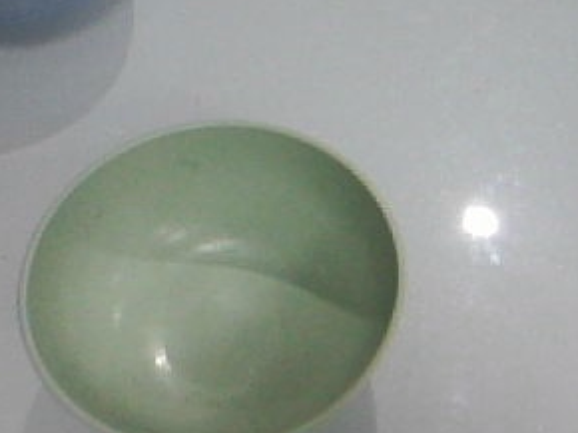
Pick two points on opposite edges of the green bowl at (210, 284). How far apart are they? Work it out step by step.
Physical size: about 13.0 cm
Opposite edges: (22, 289), (397, 289)
Size in pixels = 397 - 22 = 375 px
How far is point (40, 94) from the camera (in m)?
0.456
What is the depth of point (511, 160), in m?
0.436
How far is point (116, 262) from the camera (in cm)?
37.8
